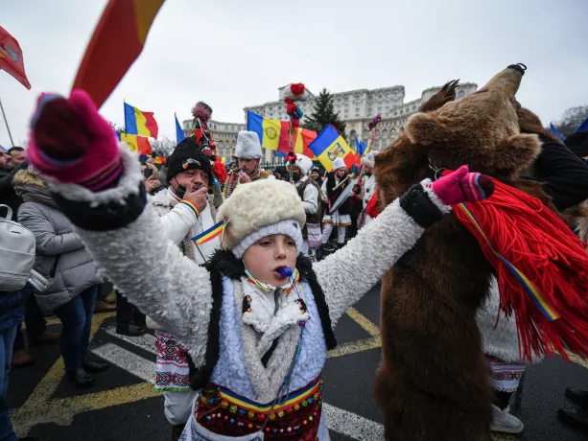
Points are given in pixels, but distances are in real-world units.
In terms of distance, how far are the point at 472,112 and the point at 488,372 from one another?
4.02ft

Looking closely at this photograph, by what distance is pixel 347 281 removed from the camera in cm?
132

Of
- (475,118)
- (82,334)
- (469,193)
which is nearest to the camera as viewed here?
(469,193)

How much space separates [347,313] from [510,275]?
130 inches

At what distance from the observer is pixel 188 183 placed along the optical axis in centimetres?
200

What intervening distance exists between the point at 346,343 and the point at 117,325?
300 cm

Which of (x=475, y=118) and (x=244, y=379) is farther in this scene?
(x=475, y=118)

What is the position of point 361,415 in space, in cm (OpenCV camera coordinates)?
(55, 162, 238)

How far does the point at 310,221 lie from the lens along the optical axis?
5304 mm

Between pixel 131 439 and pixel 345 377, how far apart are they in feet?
6.22

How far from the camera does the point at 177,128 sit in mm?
6023

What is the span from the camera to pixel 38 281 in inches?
75.0

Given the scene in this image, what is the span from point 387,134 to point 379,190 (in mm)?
64397

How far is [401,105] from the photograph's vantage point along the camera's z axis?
227ft

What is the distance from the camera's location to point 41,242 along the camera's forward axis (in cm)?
222

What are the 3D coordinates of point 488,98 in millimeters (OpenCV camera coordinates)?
(929, -585, 1391)

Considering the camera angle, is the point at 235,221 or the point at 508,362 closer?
the point at 235,221

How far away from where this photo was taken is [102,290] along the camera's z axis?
16.2 feet

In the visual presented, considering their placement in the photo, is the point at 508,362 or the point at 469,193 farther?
the point at 508,362

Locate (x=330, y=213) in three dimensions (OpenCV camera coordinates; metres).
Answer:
(0.90, -0.18, 7.15)

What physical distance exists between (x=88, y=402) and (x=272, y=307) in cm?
246

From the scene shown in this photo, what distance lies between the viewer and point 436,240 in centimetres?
136

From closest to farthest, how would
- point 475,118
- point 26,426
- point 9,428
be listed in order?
point 475,118, point 9,428, point 26,426
